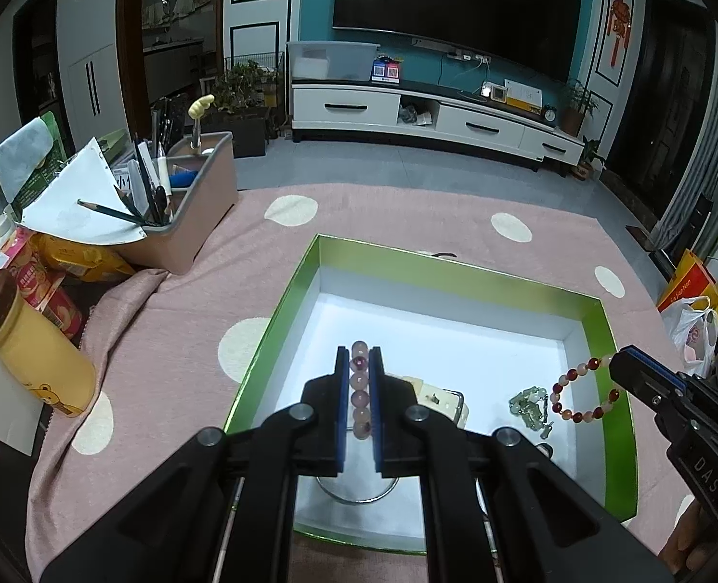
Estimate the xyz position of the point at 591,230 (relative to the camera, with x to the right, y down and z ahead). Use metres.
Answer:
(0.457, -0.113, 0.439)

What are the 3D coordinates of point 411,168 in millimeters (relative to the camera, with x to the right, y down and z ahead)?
(283, -650, 1461)

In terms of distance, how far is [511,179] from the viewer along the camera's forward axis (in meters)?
1.545

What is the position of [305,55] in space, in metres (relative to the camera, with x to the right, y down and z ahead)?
(-0.283, -1.249, 1.185)

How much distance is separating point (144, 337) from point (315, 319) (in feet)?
0.576

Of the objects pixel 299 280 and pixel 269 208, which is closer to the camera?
pixel 299 280

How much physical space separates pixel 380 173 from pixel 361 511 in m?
1.441

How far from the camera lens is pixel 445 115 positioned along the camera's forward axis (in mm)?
1454

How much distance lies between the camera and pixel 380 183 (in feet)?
4.363

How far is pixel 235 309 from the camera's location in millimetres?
269

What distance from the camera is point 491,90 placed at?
149.7 centimetres

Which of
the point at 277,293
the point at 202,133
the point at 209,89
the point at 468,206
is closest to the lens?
the point at 277,293

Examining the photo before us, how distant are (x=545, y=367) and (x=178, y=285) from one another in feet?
1.290

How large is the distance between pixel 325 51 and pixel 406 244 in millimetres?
1483

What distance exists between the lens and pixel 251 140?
1377 millimetres

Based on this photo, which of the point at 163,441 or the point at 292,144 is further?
the point at 292,144

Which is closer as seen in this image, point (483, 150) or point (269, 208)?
point (269, 208)

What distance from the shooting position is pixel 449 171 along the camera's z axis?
4.905ft

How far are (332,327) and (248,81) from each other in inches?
68.14

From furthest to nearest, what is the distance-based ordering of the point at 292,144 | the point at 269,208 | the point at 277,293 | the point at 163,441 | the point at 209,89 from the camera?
1. the point at 209,89
2. the point at 292,144
3. the point at 269,208
4. the point at 277,293
5. the point at 163,441

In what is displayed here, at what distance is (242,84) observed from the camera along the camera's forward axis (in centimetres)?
130.7

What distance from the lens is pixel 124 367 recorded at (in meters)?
0.209

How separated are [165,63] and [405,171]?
8.891 ft
